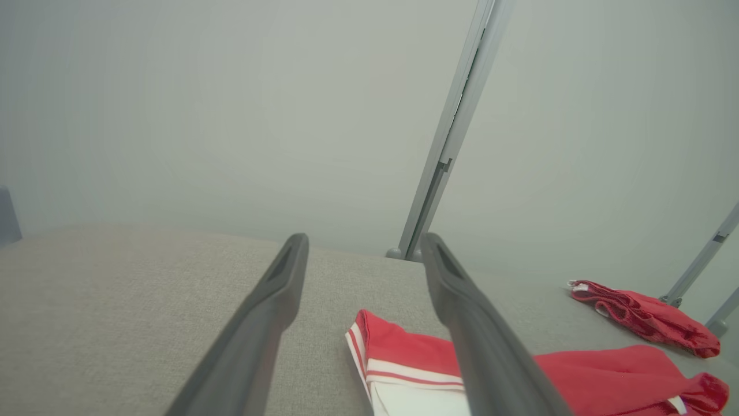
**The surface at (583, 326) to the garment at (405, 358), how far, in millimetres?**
roughly 328 millimetres

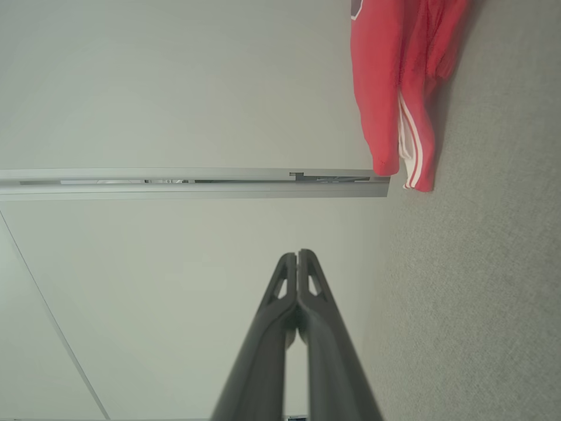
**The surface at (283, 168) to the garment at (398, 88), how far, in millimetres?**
roughly 459 millimetres

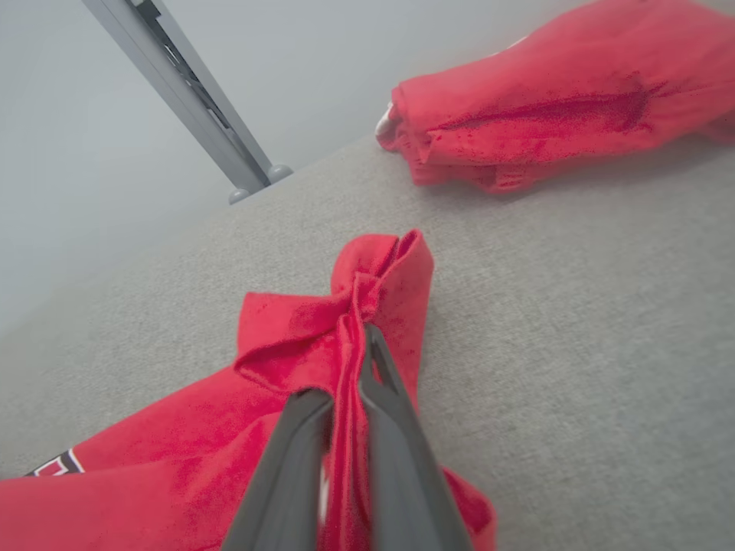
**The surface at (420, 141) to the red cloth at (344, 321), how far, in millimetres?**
roughly 108 millimetres

